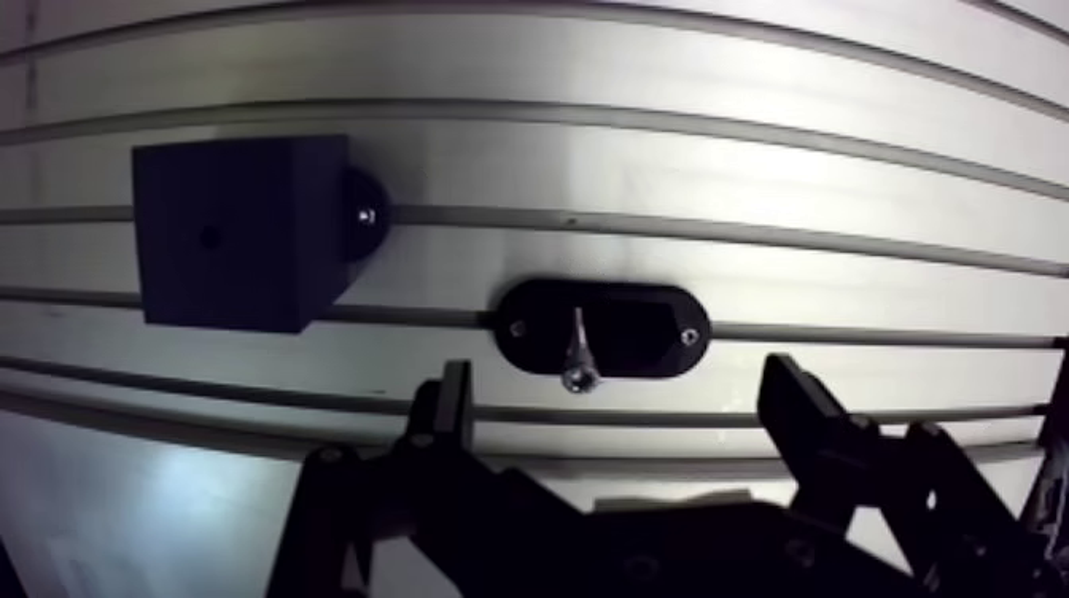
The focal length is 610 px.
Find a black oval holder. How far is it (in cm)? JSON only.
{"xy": [600, 326], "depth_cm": 28.2}
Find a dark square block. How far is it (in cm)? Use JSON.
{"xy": [239, 231], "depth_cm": 21.3}
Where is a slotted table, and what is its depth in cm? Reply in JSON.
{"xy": [826, 174], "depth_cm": 26.9}
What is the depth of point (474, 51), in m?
0.259
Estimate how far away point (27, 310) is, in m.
0.301
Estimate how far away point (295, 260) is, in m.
0.217
